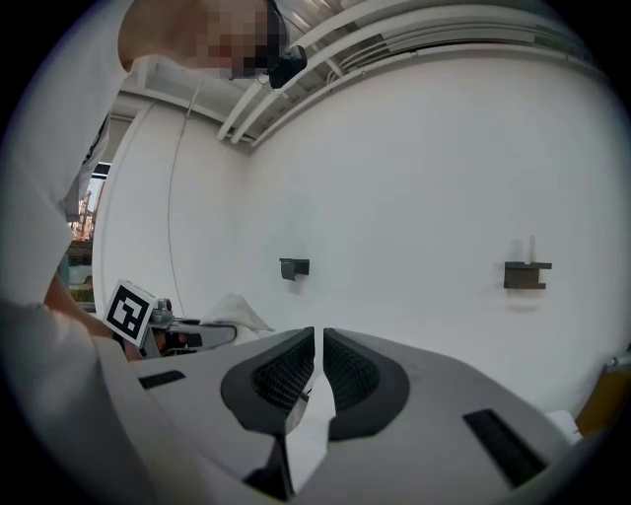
> Between the spot at pixel (x=317, y=196) and the spot at pixel (x=378, y=211), what's the distance? Give it in cm. Answer in a sentence.
The actual distance between the spot at pixel (x=317, y=196) and the spot at pixel (x=378, y=211) is close to 44.3cm.
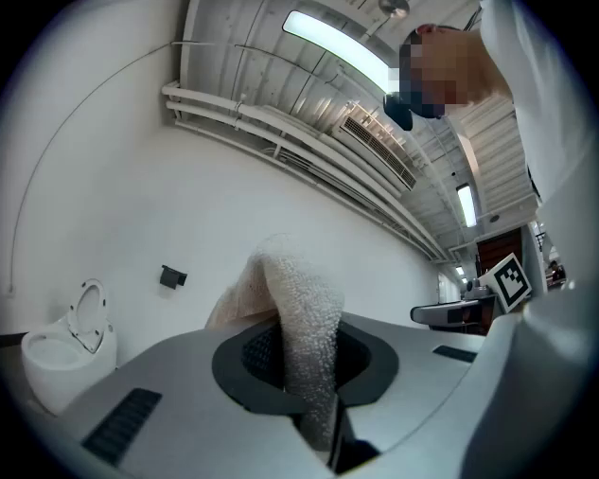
> Between the spot at pixel (x=220, y=119) and the spot at pixel (x=345, y=159), what's the distance? Give it in cm. Answer in a sentence.
The actual distance between the spot at pixel (x=220, y=119) and the spot at pixel (x=345, y=159) is close to 147.8cm.
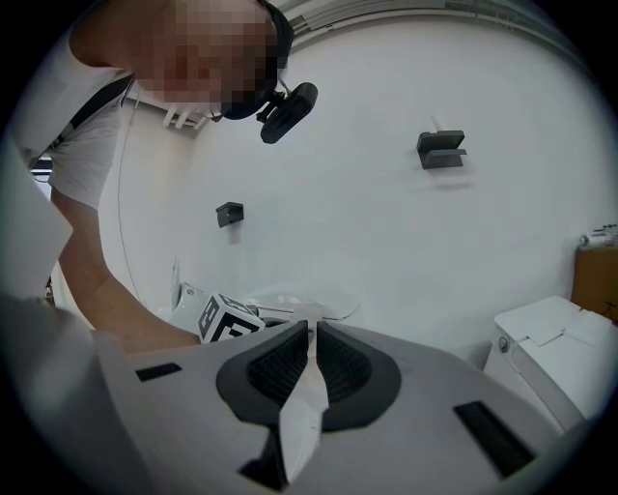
> Between the spot at pixel (x=293, y=171) and the spot at pixel (x=219, y=190), what's the distance? Give it in cm. Answer in a sentence.
The actual distance between the spot at pixel (x=293, y=171) and the spot at pixel (x=219, y=190) is close to 77.6cm.
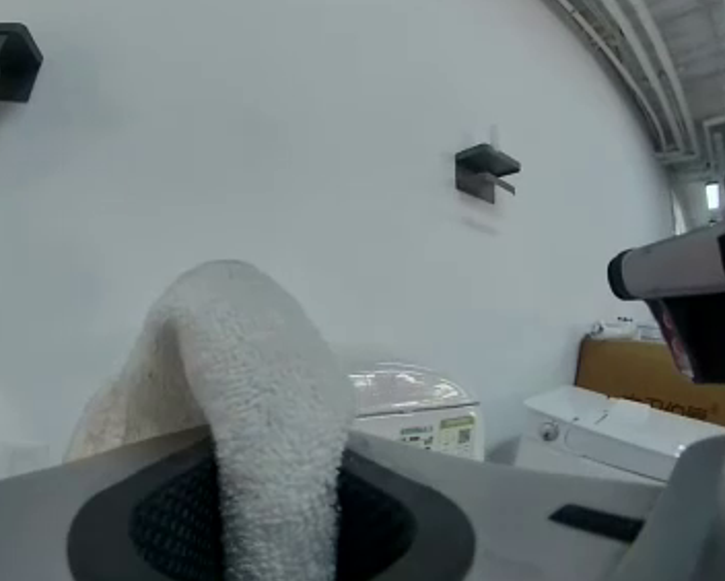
> Between the spot at pixel (x=235, y=180) and the spot at pixel (x=46, y=83), what's the distance? Give it in cm. Answer in a sentence.
The actual distance between the spot at pixel (x=235, y=180) and the spot at pixel (x=46, y=83) is close to 43.7cm.
